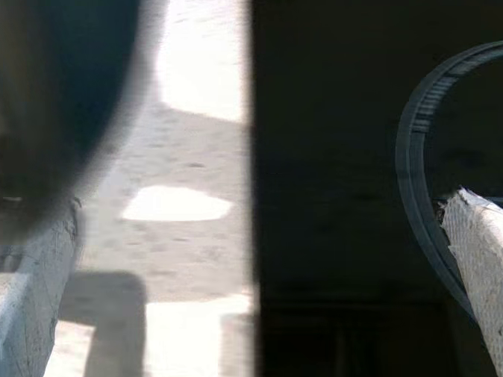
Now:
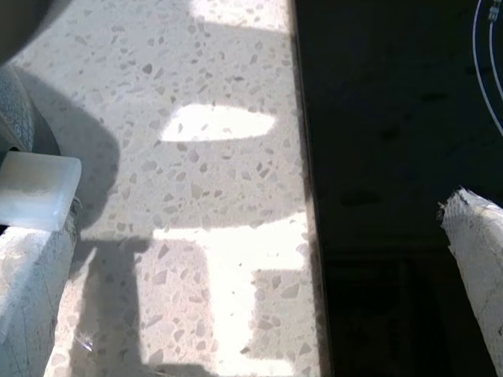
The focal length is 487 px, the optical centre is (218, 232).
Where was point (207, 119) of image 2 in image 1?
[166, 201]
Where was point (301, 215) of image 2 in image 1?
[247, 296]
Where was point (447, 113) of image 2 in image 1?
[378, 211]
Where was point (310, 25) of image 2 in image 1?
[264, 120]
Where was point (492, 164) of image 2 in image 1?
[413, 260]
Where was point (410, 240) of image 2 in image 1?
[339, 326]
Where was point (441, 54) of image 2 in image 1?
[376, 157]
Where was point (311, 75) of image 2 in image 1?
[262, 168]
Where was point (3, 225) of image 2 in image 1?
out of view
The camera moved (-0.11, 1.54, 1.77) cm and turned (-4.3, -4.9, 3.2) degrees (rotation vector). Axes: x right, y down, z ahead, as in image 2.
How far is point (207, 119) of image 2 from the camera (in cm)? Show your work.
In image 1: (166, 201)
Lens distortion: small
With the camera's turn undone = (166, 201) rotated by (4.3, 4.9, -3.2) degrees = (205, 166)
Disparity in y = 166 - 119 = 47 px
Pixels from centre = 166 - 232 = -66 px
Depth = (focal length * move down - pixels from centre * move ahead) / disparity = (487 * 1.54 - (-66) * 1.77) / 47 = (749.98 - (-116.82)) / 47 = 866.8 / 47 = 18.4 cm
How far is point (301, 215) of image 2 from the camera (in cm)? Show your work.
In image 1: (247, 296)
Lens distortion: small
With the camera's turn undone = (247, 296) rotated by (4.3, 4.9, -3.2) degrees = (291, 257)
Disparity in y = 257 - 215 = 42 px
Pixels from centre = 257 - 232 = 25 px
Depth = (focal length * move down - pixels from centre * move ahead) / disparity = (487 * 1.54 - 25 * 1.77) / 42 = (749.98 - 44.25) / 42 = 705.73 / 42 = 16.8 cm
